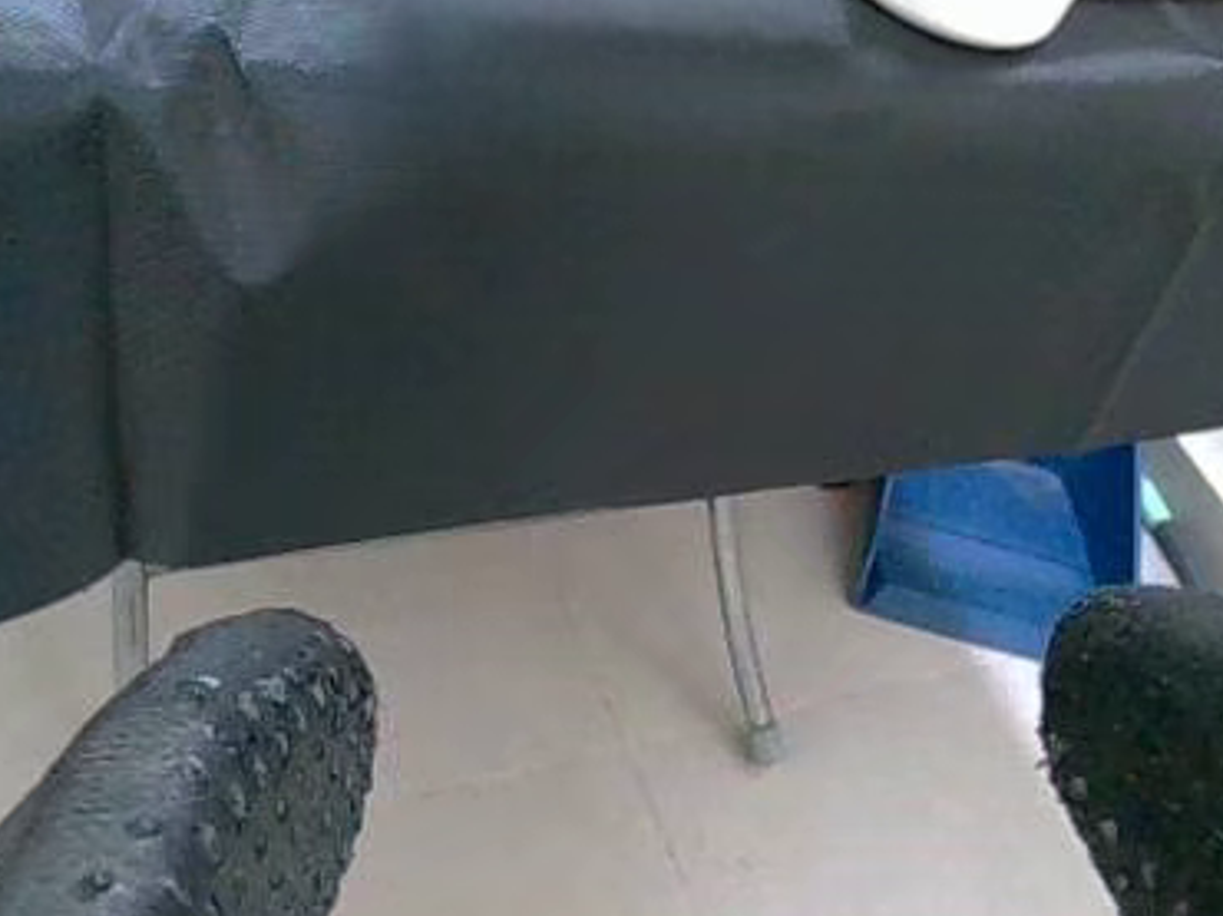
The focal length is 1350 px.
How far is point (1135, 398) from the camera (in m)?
0.39
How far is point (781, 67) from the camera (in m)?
0.28
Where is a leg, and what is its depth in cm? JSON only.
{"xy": [761, 735], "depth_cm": 101.8}
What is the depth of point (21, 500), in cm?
27.8
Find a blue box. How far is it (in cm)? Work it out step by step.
Location: (983, 550)
Opposite edges: (861, 578), (1140, 544)
Size in pixels = √((1140 - 861)² + (578 - 544)²) = 281 px
True size ≈ 22.8 cm
Depth = focal length · true size / size in pixels = 1350 · 22.8 / 281 = 109.5 cm
